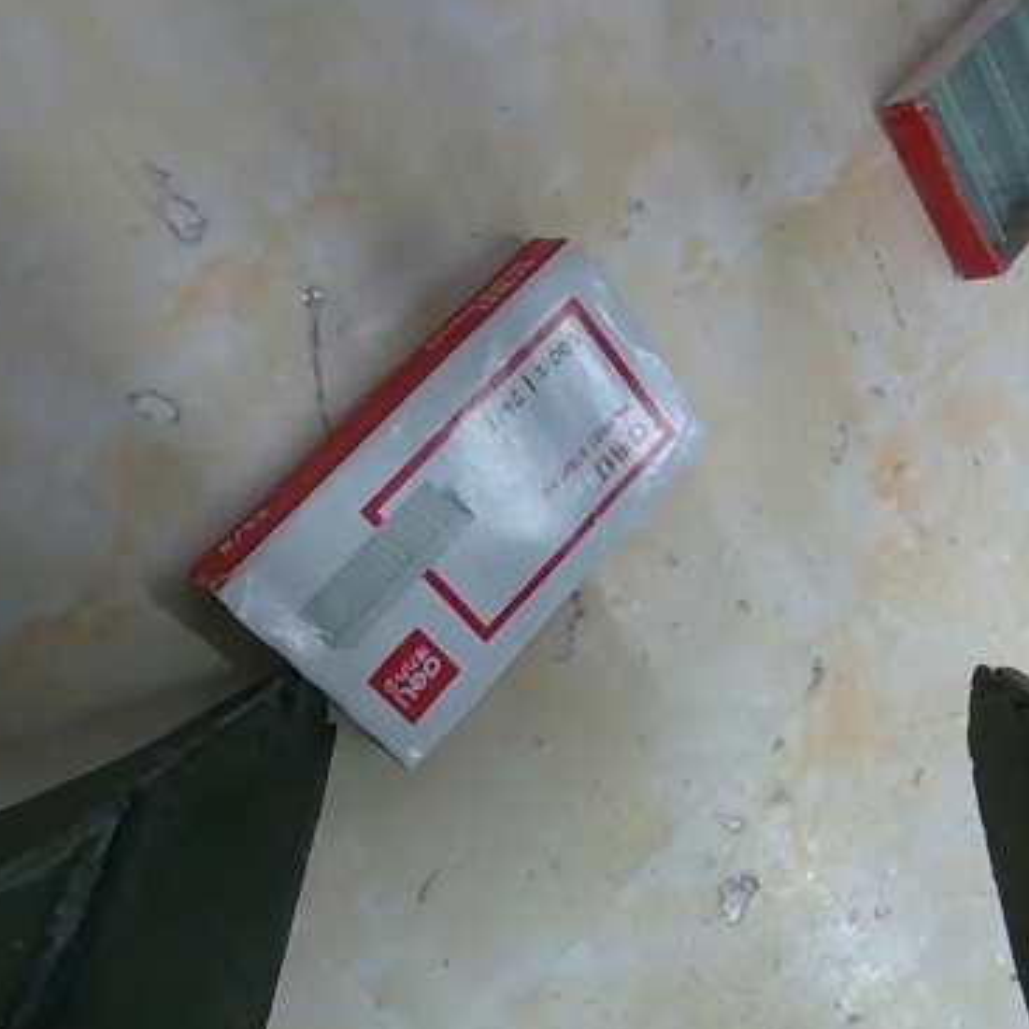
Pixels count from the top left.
I'm curious how wide the box at (399, 567) is. Roughly is fine.
0.04m

Let me know the depth of the box at (399, 567). Roughly is fine.
0.15m

How much length does the box at (399, 567) have? Roughly is fine.
0.07m

